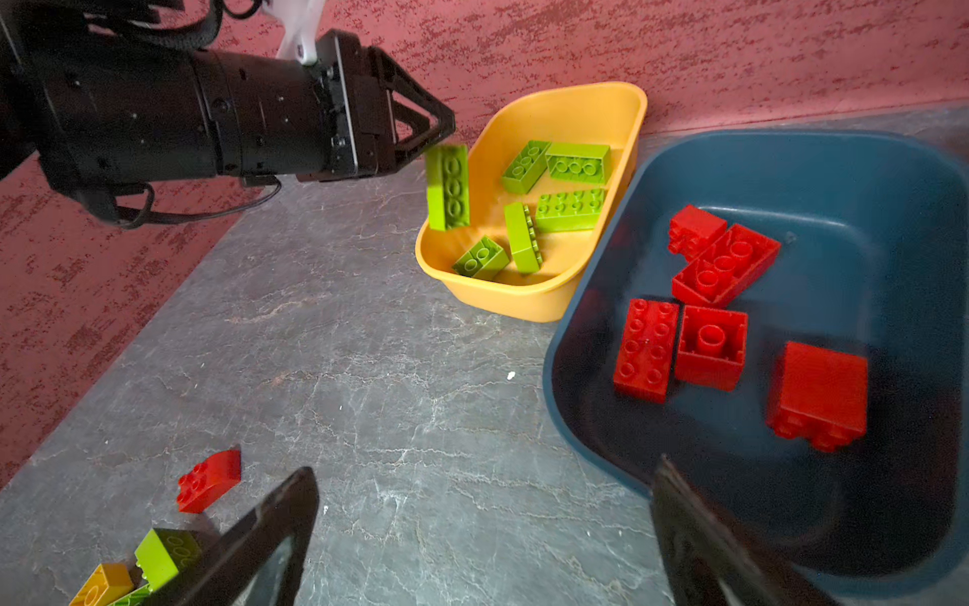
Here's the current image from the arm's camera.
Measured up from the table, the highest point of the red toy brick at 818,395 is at 0.04 metres.
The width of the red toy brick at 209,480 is 0.04 metres.
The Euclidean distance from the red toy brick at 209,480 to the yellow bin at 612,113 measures 0.51 metres.
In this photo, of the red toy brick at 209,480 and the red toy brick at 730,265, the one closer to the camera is the red toy brick at 730,265.
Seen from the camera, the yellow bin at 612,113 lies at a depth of 0.35 metres.
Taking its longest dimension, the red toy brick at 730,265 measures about 0.07 metres.
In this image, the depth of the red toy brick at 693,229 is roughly 0.25 metres.
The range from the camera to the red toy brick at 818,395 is 0.17 metres.
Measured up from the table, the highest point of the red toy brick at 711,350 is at 0.05 metres.
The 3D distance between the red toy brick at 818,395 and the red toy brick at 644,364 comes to 0.08 metres.
